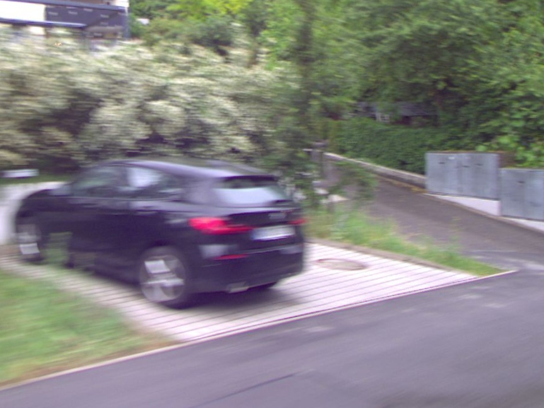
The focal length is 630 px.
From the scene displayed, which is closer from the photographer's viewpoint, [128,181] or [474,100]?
[128,181]

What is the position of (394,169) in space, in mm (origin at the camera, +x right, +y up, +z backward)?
(3550, 1023, -19820)

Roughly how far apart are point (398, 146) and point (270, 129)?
838cm

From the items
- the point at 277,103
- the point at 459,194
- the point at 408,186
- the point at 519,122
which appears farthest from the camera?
the point at 408,186

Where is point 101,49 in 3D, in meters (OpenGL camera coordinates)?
(-3.13, 2.75, -11.13)

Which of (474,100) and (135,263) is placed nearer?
(135,263)

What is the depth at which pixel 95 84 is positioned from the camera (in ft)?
31.3

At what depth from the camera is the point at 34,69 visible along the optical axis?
30.6 feet

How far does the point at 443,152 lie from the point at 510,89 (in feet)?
11.7

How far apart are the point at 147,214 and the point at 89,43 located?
7.06m

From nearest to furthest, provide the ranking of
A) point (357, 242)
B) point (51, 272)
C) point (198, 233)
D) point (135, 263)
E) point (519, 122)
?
point (198, 233), point (135, 263), point (51, 272), point (357, 242), point (519, 122)

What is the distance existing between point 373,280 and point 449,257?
215cm

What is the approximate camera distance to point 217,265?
589cm

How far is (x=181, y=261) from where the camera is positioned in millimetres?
6107

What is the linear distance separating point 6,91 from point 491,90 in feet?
39.1

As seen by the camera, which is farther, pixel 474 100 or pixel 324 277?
pixel 474 100

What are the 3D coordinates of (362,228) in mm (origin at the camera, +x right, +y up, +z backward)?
(1482, -392, -11170)

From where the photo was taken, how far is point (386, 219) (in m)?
12.2

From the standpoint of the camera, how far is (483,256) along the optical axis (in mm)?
10751

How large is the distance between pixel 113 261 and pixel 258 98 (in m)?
6.91

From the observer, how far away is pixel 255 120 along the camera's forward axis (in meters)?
12.5

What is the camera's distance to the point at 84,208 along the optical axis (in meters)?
6.96

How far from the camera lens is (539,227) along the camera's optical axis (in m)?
14.6
